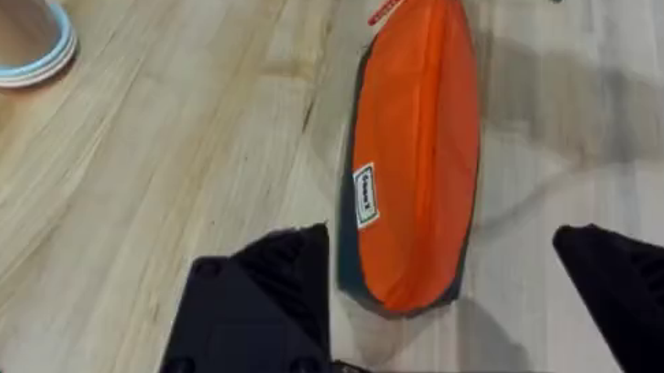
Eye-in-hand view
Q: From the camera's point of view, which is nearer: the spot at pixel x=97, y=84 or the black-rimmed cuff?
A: black-rimmed cuff not visible
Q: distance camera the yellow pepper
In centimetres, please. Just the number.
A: yellow pepper not visible
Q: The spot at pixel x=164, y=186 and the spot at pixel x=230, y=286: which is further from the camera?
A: spot at pixel x=164, y=186
